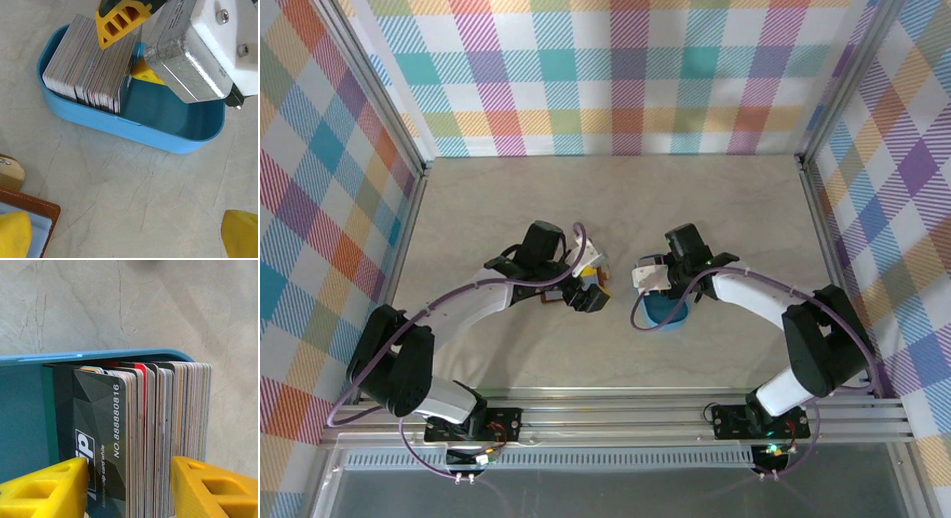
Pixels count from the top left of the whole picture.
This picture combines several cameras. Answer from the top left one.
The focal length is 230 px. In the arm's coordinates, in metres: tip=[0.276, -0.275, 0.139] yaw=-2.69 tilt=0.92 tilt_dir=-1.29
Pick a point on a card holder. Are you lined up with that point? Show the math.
Card holder: at (1, 189)
Where the gripper would land if lowered straight down: (97, 235)
Gap right in the picture: about -0.084 m
Gap up in the picture: about 0.035 m
Picture right, in the arm's axes = (cos(yaw), sin(yaw)) = (cos(-2.69), sin(-2.69)) = (-0.900, -0.436)
Picture up, in the arm's axes = (-sin(yaw), cos(yaw)) = (0.436, -0.900)
Move = gap right * picture right + gap up * picture up = -0.084 * (-0.900, -0.436) + 0.035 * (0.436, -0.900) = (0.091, 0.005) m
Goal = tip + move = (0.276, -0.275) + (0.091, 0.005) = (0.367, -0.270) m
Length of the move = sqrt(0.091^2 + 0.005^2) = 0.091 m
Lined up (within 0.02 m)? 0.091 >= 0.02, so no
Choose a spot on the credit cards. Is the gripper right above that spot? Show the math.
Credit cards: at (90, 63)
Where the gripper would land if lowered straight down: (97, 235)
Gap right in the picture: about -0.018 m
Gap up in the picture: about 0.138 m
Picture right, in the arm's axes = (cos(yaw), sin(yaw)) = (cos(-2.69), sin(-2.69)) = (-0.900, -0.436)
Picture up, in the arm's axes = (-sin(yaw), cos(yaw)) = (0.436, -0.900)
Move = gap right * picture right + gap up * picture up = -0.018 * (-0.900, -0.436) + 0.138 * (0.436, -0.900) = (0.076, -0.116) m
Goal = tip + move = (0.276, -0.275) + (0.076, -0.116) = (0.352, -0.391) m
Length of the move = sqrt(0.076^2 + (-0.116)^2) = 0.139 m
Lined up (within 0.02 m)? 0.139 >= 0.02, so no
